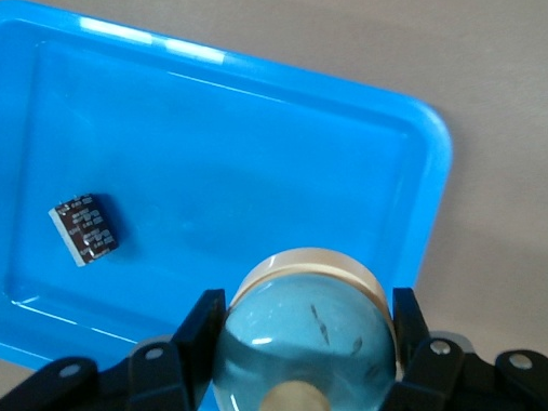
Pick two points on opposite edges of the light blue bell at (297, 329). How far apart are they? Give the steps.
Physical span ≈ 5.3 cm
Edge pixels: (223, 329), (393, 329)
Apparent span = 393 − 223 = 170 px
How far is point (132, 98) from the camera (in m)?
0.303
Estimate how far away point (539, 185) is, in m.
0.279
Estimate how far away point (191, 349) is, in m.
0.118
